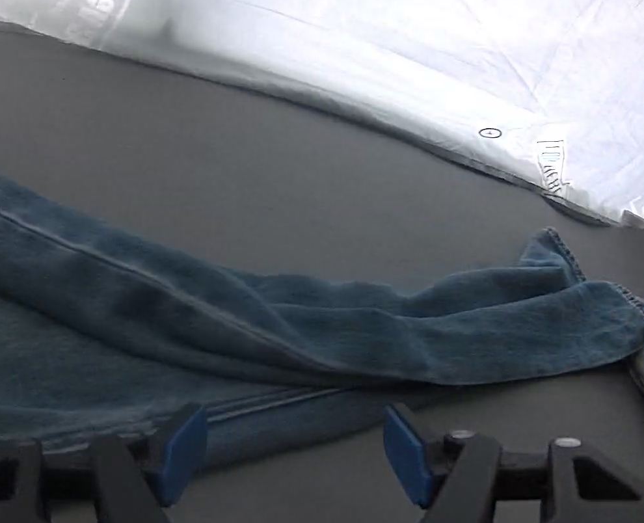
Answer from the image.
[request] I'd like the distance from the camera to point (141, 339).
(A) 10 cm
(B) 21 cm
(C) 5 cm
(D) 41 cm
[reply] B
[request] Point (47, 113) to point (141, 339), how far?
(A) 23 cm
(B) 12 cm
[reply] A
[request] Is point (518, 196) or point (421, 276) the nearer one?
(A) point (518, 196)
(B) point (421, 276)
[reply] B
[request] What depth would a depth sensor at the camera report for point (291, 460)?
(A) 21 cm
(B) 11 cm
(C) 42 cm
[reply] A
